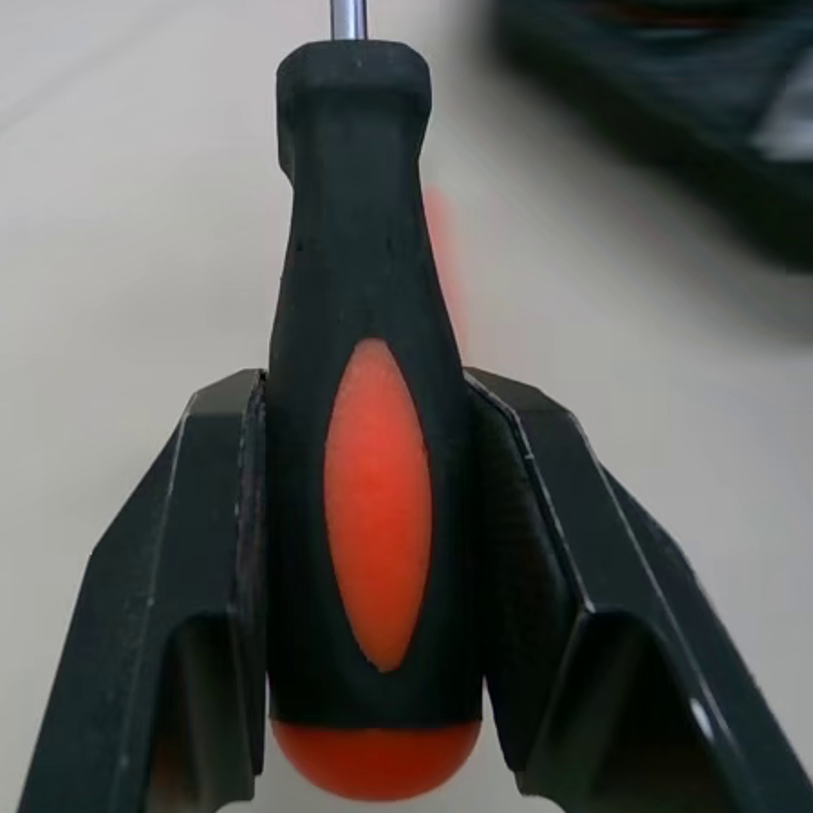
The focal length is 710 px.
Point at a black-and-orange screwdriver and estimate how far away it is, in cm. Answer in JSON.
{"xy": [373, 667], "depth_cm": 6.8}
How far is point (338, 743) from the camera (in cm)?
6.8
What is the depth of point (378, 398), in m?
0.074
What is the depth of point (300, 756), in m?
0.070
